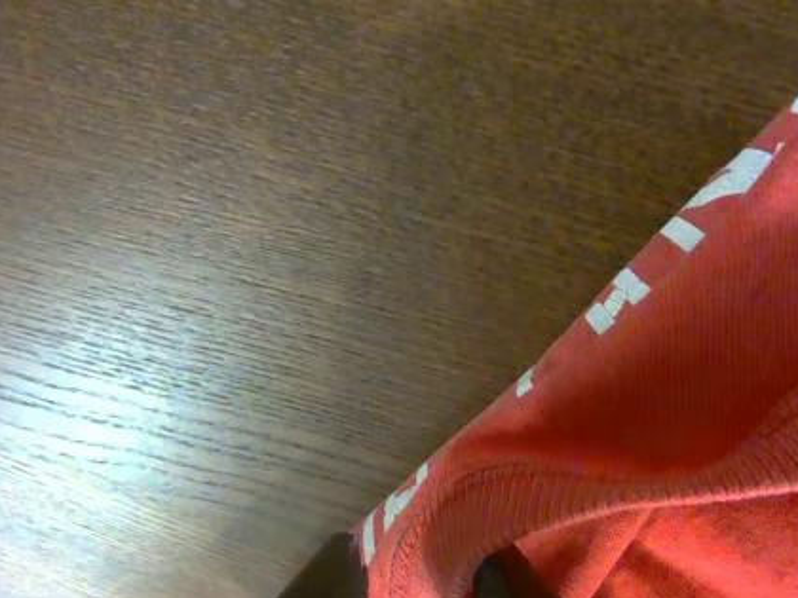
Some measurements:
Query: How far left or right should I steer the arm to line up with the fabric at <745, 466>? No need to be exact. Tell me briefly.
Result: Roughly 4 centimetres right for the fabric at <745, 466>.
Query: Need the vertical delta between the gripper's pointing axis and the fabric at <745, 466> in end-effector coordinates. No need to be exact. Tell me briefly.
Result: Around 2 centimetres up, I think.
